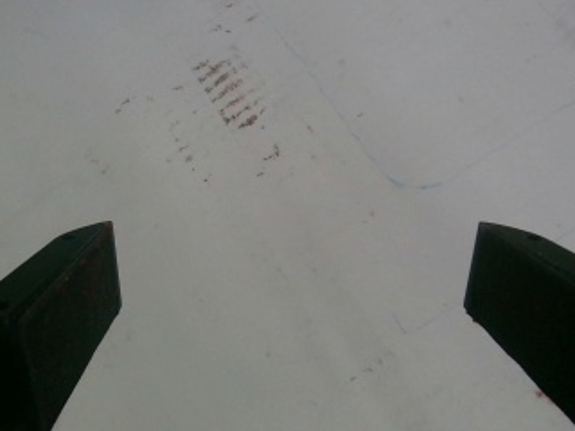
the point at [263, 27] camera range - 0.322 m.
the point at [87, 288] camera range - 0.077 m.
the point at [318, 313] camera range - 0.268 m.
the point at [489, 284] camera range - 0.093 m.
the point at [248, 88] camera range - 0.310 m.
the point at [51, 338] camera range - 0.063 m.
